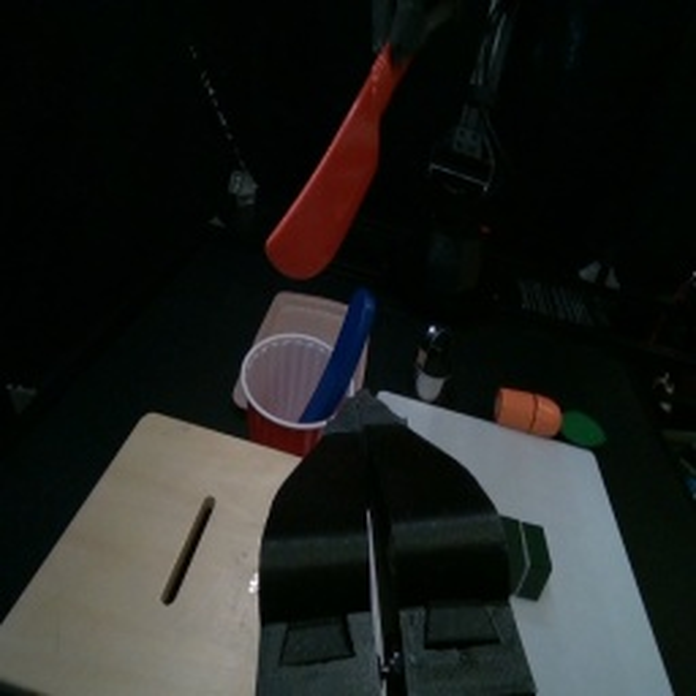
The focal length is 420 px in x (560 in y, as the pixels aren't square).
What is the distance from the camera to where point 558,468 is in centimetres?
49.2

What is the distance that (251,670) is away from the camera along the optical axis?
0.697 feet

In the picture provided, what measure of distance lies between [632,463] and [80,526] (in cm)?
57.9

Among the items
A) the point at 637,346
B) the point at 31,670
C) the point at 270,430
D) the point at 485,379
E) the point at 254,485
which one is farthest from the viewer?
the point at 637,346

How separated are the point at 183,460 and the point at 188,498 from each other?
0.089ft

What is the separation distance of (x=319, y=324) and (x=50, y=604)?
1.447 feet

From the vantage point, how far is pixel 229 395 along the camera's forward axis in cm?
50.4

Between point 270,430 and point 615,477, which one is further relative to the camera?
point 615,477

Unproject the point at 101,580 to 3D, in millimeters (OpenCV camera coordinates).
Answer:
(-137, 94, 231)

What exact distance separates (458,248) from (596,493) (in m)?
0.322

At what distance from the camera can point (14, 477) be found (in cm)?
39.3

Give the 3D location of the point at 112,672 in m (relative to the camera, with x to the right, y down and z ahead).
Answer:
(-0.115, 0.117, 0.203)

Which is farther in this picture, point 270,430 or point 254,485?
point 270,430

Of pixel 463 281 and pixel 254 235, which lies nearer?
pixel 463 281

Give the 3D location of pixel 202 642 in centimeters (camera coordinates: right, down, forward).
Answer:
(-7.6, 11.3, 21.8)

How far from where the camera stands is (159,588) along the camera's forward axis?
0.765 ft

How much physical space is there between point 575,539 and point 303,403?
0.301 metres

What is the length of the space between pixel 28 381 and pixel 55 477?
0.373 feet

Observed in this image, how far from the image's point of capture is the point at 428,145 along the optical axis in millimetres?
784

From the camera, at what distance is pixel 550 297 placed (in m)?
0.767

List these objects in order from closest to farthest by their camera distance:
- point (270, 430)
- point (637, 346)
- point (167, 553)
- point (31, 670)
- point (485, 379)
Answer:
point (31, 670), point (167, 553), point (270, 430), point (485, 379), point (637, 346)

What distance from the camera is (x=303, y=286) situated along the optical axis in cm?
68.7

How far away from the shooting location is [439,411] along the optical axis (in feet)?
1.744
